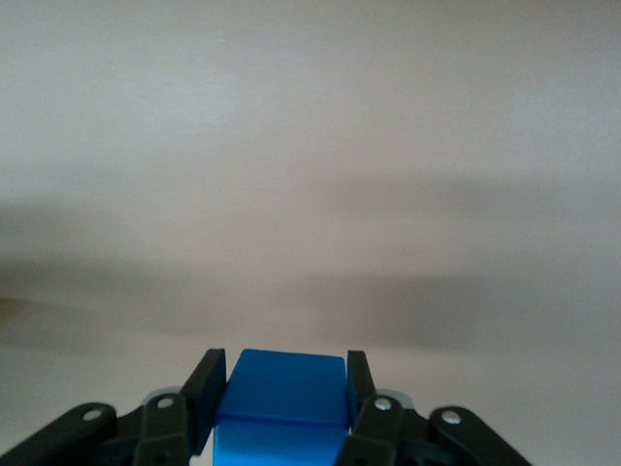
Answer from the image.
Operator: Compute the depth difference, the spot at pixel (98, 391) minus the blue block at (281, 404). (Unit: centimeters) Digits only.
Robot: 24.5
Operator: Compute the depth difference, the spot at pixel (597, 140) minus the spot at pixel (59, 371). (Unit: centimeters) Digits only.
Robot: -9.0
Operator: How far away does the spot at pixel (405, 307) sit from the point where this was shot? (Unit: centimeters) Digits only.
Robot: 33.9
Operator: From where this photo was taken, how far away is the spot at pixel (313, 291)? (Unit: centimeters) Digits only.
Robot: 34.2
